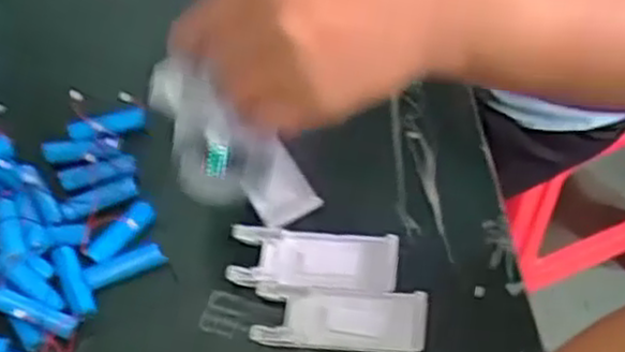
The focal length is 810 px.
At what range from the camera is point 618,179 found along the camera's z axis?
1.342 m

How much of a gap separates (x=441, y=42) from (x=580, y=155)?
1.546 feet

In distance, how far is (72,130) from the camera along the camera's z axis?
58.9 centimetres

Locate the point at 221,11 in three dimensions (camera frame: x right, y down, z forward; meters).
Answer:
(-0.040, -0.073, 0.378)

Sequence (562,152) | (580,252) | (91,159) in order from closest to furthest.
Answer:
1. (91,159)
2. (562,152)
3. (580,252)

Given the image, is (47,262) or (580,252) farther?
(580,252)

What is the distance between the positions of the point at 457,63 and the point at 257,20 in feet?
0.328

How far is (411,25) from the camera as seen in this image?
385 millimetres

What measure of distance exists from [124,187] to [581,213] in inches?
39.64

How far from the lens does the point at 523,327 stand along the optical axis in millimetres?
502

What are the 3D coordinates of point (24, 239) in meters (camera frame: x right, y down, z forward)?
(-0.178, 0.041, 0.523)

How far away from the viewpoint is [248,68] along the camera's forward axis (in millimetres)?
391

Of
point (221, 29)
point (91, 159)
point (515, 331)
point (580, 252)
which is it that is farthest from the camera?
point (580, 252)

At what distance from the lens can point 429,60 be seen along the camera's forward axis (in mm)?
395

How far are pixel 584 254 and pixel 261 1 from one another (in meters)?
0.974

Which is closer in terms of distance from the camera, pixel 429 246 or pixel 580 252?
pixel 429 246

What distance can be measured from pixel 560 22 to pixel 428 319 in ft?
0.666

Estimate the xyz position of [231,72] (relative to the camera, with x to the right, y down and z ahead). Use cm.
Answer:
(-3.8, -4.8, 39.6)

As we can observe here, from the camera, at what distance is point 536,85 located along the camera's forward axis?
1.381 feet

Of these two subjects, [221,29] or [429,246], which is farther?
[429,246]

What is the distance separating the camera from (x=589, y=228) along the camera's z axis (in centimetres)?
139.4

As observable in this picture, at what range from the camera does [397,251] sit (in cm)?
53.0
